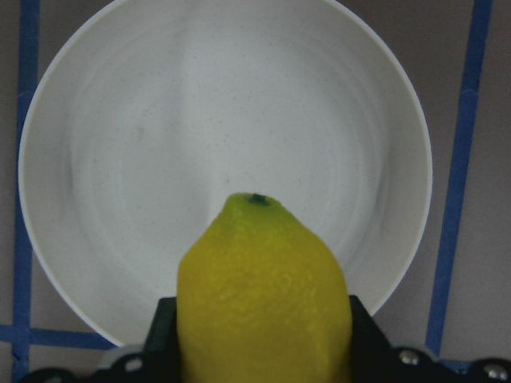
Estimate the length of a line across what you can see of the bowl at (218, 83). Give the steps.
Actual size ≈ 19.3 cm
Opposite edges: (18, 174), (425, 124)
Apparent size = sqrt((425 - 18)^2 + (174 - 124)^2) = 410 px
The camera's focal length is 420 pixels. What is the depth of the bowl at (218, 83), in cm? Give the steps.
Distance = focal length * actual size / apparent size = 420 * 19.3 / 410 = 19.8 cm
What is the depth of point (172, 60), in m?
0.21
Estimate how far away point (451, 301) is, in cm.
23.9
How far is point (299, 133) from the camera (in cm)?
22.0
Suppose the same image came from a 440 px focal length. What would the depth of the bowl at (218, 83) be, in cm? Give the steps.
Distance = focal length * actual size / apparent size = 440 * 19.3 / 410 = 20.7 cm
